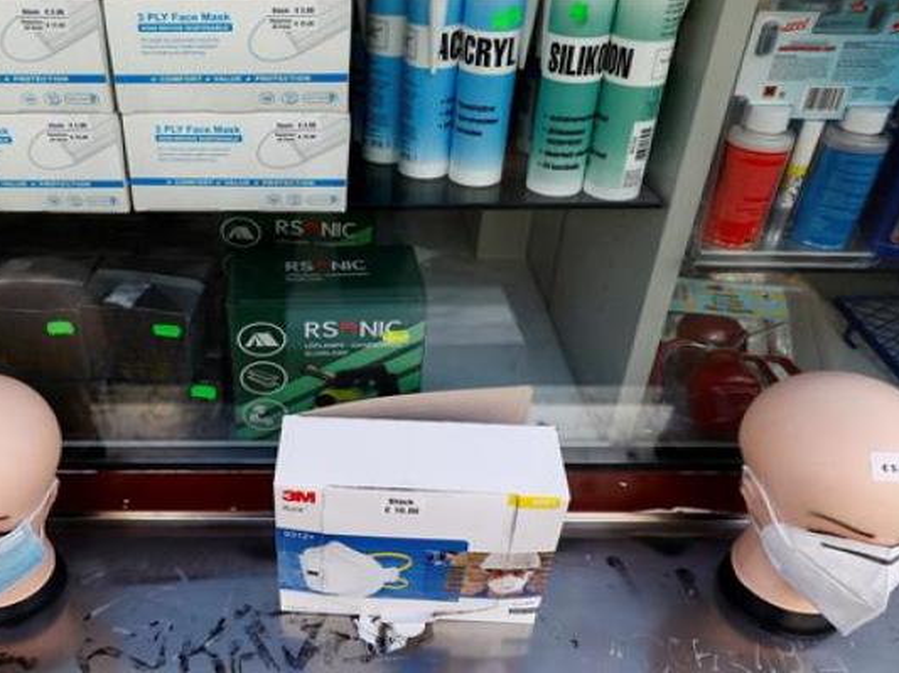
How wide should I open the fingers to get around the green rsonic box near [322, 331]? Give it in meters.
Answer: 0.183 m
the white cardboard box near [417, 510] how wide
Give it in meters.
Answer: 0.235 m
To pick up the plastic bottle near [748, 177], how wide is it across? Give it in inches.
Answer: 1.9 in
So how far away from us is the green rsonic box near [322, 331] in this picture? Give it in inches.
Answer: 38.9 in
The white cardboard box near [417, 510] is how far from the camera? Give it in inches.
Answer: 35.1 in
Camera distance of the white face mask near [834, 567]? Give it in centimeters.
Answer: 88.7 cm
